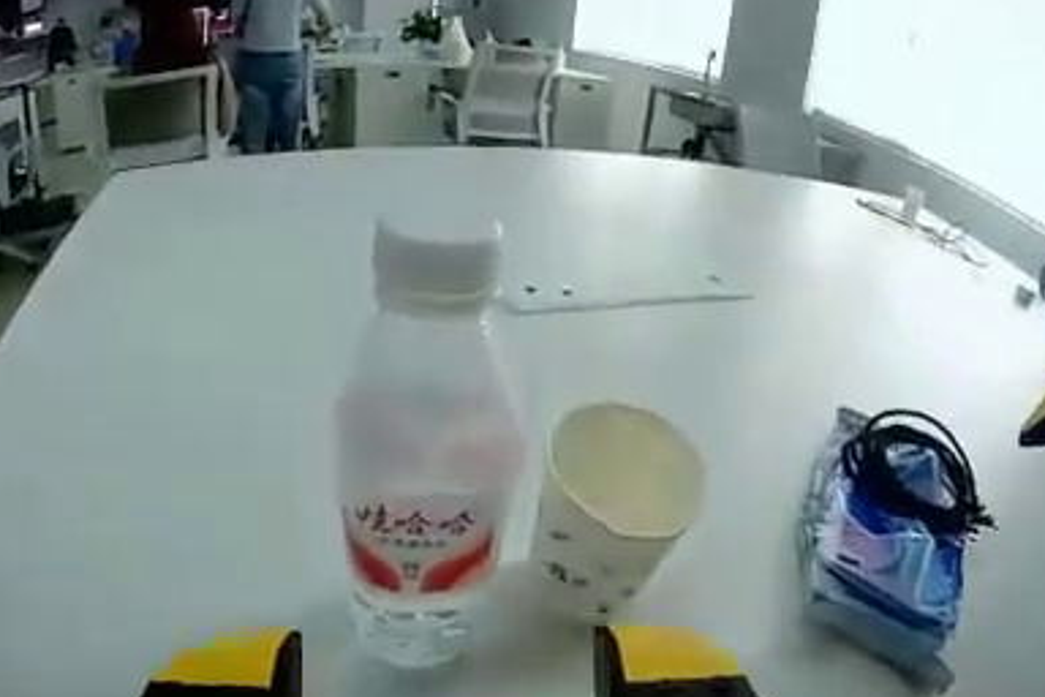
### From the camera's view, which side of the bottle near column 428, row 434 faces away from the paper cup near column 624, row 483, right or left, so a sideways reach there won't hit the paper cup?
left

### Horizontally in the camera view, the space between the bottle near column 428, row 434 and the paper cup lies on which side of the bottle near column 428, row 434, right or left?
right

### If a depth image from this camera shows near things brighter, would the paper cup appear darker than the bottle near column 428, row 434?
yes

### Does the bottle near column 428, row 434 fall short of being as far from the camera as the paper cup?
yes

